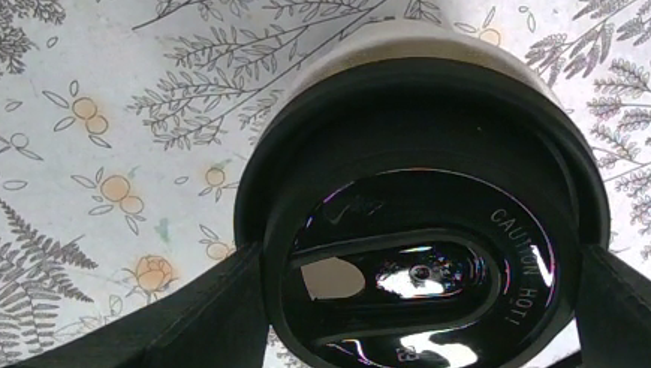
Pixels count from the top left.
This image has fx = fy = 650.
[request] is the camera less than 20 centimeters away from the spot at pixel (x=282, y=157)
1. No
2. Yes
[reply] 2
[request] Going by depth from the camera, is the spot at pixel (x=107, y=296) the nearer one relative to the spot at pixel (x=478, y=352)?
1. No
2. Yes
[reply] 1
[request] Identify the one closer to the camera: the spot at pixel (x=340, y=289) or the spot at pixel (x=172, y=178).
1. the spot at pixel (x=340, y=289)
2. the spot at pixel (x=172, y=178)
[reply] 1
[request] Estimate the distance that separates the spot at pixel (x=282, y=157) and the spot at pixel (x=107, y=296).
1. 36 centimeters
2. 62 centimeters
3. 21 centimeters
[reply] 3
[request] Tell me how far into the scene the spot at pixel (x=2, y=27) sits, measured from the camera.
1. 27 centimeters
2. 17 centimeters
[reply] 1
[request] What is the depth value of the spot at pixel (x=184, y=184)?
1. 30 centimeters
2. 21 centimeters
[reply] 1
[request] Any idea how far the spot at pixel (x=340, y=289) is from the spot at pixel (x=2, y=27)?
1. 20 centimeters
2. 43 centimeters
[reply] 1
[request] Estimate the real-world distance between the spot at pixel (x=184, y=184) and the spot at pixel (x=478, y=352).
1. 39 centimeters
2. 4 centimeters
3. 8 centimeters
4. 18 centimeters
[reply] 4
